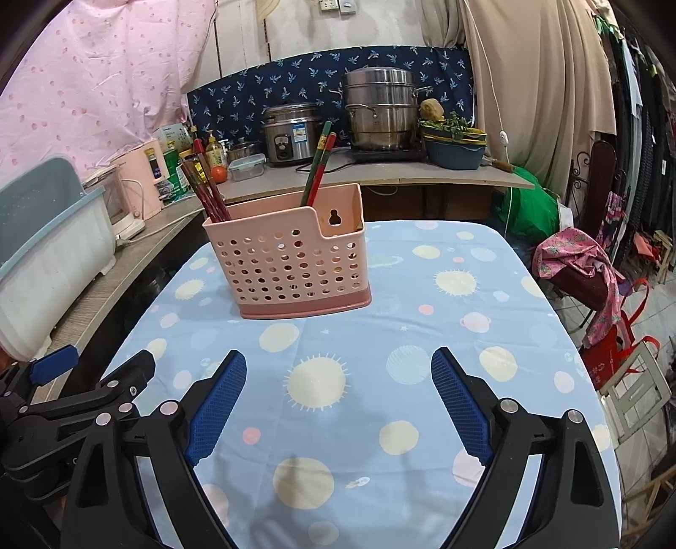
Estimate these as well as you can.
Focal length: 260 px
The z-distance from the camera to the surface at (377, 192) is 827mm.
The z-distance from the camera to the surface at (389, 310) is 332mm.
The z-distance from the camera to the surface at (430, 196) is 852mm.
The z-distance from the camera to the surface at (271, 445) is 207mm.
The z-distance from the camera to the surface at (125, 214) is 547mm.
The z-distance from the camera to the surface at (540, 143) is 892mm.
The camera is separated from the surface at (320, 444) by 205mm.
